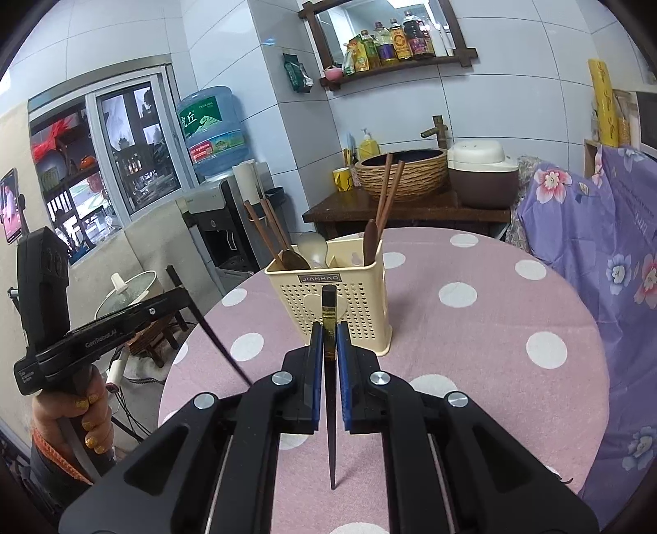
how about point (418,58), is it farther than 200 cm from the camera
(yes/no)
No
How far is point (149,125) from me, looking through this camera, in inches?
Approximately 35.3 in
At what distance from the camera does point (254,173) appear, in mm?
Approximately 887 mm
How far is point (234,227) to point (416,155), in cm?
Approximately 83.5 cm
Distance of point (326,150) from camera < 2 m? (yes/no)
Yes
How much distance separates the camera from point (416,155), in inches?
Approximately 39.1 in
